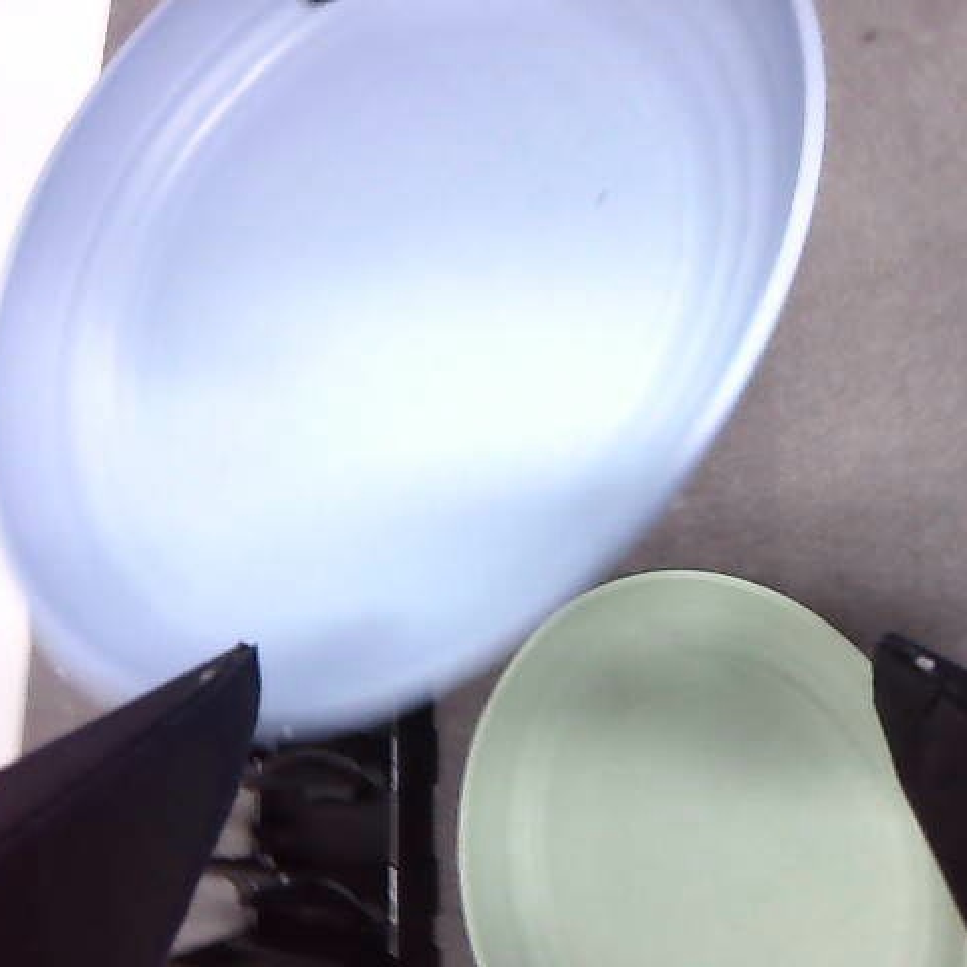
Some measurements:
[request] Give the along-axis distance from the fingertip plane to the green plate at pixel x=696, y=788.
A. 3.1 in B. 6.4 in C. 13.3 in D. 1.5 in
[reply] B
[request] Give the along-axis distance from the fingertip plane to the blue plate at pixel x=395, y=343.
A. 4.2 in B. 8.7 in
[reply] A
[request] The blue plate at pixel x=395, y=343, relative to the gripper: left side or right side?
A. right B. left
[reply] B
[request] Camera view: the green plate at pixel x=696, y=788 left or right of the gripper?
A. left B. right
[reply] B
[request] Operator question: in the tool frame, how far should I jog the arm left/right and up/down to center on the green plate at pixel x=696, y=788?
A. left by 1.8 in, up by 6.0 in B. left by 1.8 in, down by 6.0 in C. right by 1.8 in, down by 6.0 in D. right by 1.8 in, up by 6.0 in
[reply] C
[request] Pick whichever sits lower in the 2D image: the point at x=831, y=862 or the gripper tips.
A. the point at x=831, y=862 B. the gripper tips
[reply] A
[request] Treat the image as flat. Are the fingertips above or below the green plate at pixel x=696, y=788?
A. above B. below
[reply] A
